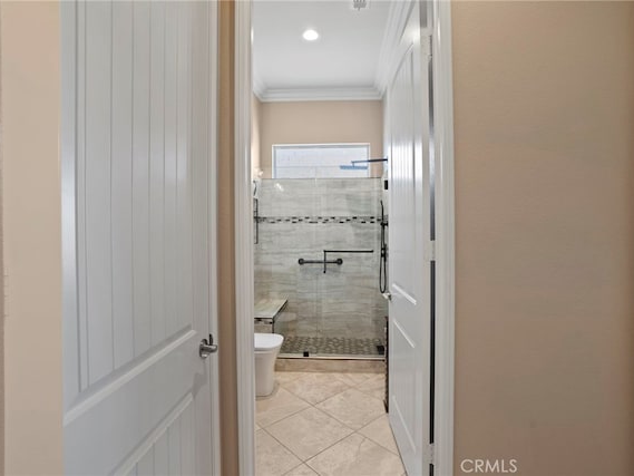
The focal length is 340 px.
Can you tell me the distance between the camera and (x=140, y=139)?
0.80 meters

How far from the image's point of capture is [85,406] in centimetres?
63

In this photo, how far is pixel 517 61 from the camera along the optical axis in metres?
1.27

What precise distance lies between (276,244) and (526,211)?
288 centimetres

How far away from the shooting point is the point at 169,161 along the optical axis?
0.94 meters

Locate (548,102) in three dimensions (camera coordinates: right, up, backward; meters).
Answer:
(0.87, 0.51, -1.27)

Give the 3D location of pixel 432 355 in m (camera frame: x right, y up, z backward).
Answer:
(0.46, -0.47, -1.35)

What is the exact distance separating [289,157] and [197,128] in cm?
296

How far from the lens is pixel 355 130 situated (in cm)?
388

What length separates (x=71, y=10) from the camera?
59cm

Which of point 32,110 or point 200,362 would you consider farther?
point 200,362

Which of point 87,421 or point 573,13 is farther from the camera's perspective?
point 573,13

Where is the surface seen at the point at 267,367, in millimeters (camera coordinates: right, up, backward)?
(-371, -983, -2610)

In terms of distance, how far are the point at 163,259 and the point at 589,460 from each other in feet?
5.46

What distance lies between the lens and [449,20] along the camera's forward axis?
1.26 metres

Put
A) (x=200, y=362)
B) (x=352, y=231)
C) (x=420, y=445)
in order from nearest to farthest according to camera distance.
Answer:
(x=200, y=362) < (x=420, y=445) < (x=352, y=231)

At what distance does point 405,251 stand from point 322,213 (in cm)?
215

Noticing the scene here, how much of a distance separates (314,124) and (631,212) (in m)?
3.14

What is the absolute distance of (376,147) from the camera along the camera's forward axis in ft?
12.7

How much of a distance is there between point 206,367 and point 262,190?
2834 mm

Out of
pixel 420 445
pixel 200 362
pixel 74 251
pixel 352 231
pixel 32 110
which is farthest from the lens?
pixel 352 231

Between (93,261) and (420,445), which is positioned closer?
(93,261)

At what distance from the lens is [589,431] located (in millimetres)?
1260
